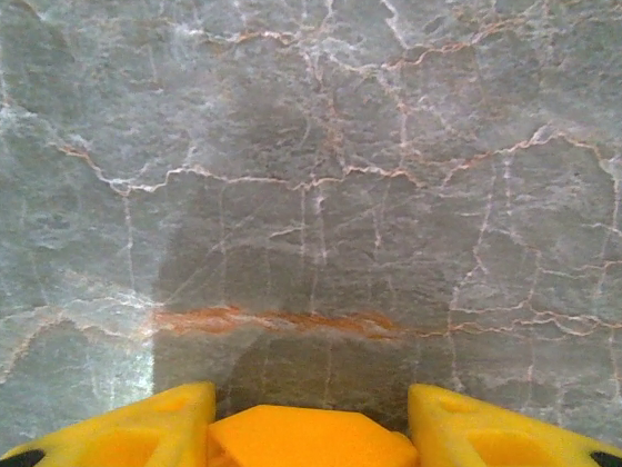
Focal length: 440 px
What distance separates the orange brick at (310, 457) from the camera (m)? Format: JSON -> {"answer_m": 0.078}
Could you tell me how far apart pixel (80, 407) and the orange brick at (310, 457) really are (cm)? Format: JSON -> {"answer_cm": 5.4}
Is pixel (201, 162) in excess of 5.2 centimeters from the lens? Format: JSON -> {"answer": true}
